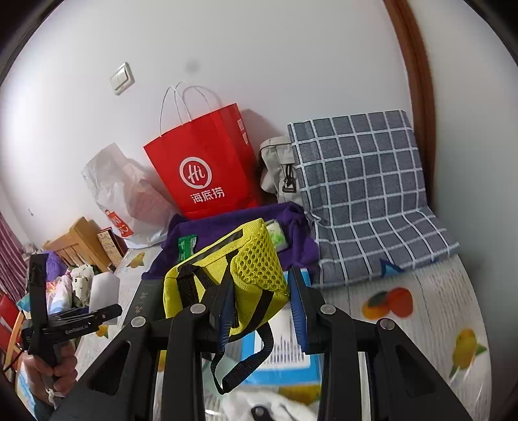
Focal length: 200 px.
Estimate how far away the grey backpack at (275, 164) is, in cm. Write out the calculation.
Physical size: about 14.5 cm
Edges: (271, 138), (282, 202)
Size in the image = sqrt((282 - 271)^2 + (202 - 138)^2) = 65 px
Distance = focal length * physical size / size in the image = 200 * 14.5 / 65 = 44.6 cm
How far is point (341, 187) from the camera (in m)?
0.345
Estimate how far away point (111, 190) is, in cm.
40.3
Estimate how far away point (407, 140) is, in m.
0.300
